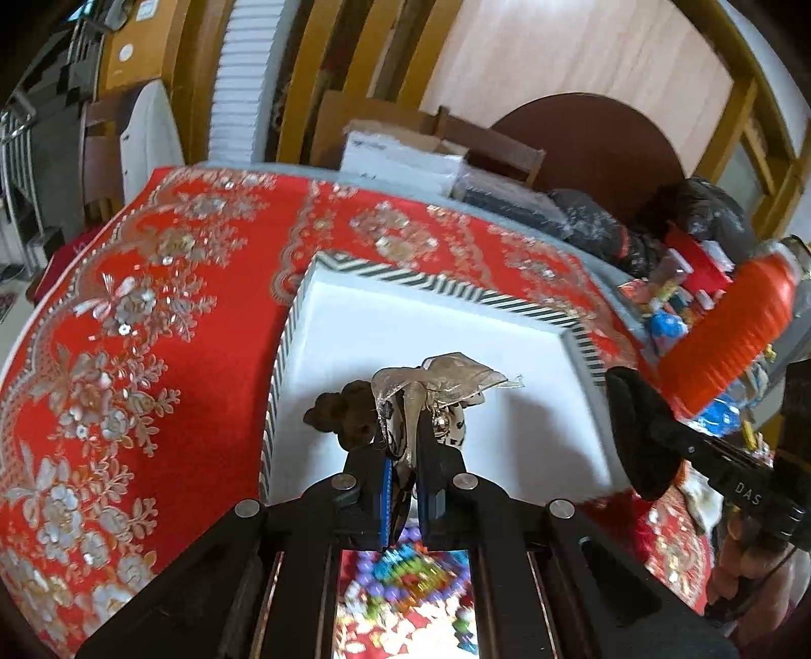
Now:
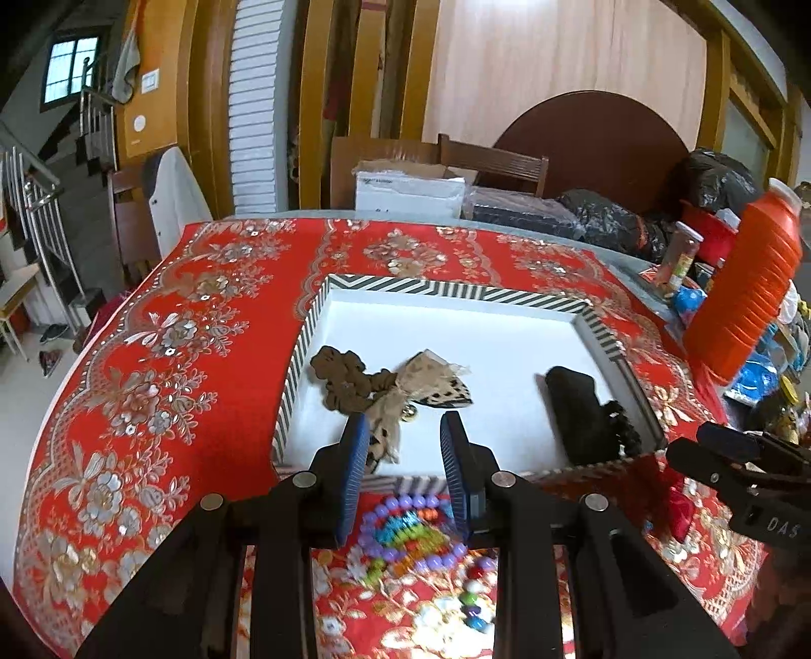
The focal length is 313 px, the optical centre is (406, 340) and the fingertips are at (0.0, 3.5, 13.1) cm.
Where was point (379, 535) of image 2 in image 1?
[376, 570]
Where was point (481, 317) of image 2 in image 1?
[475, 320]
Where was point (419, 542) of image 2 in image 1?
[418, 577]
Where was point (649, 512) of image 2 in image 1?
[616, 540]
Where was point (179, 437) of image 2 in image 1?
[138, 447]
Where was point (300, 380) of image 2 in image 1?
[282, 386]
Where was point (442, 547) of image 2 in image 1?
[441, 582]
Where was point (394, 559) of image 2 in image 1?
[397, 599]
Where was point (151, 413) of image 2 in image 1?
[104, 412]
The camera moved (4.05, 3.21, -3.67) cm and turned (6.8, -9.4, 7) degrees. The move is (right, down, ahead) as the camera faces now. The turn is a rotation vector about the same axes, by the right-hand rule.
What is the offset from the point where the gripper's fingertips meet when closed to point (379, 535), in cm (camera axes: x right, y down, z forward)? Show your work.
Match in image 1: (376, 570)
Lens distortion: too large to triangulate
Depth ≈ 16.6 cm
Right of the camera ≈ -1.6 cm
Down from the camera ≈ 12.1 cm
From the fingertips = (right, down, depth) - fingertips = (-1.6, 12.1, 16.6) - (0.0, 3.5, 13.1) = (-1.6, 8.6, 3.5) cm
Between the fingers? no
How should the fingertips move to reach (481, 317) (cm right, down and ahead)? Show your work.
Match in image 1: (475, 320)
Lens distortion: small
Without the rotation = (475, 320) rotated by (-6.8, 9.4, -7) degrees = (530, 345)
Shift in x = 530 - 481 = 49 px
Pixels from centre = 530 - 406 = 124 px
Depth = (focal length * move right - pixels from centre * move ahead) / shift = (313 * 4.05 - 124 * (-3.67)) / 49 = (1267.65 - (-455.08)) / 49 = 1722.73 / 49 = 35.2 cm
Right of the camera ≈ 8.6 cm
Down from the camera ≈ -2.6 cm
From the fingertips = (right, down, depth) - fingertips = (8.6, -2.6, 35.2) - (0.0, 3.5, 13.1) = (8.6, -6.1, 22.1) cm
Between the fingers? no
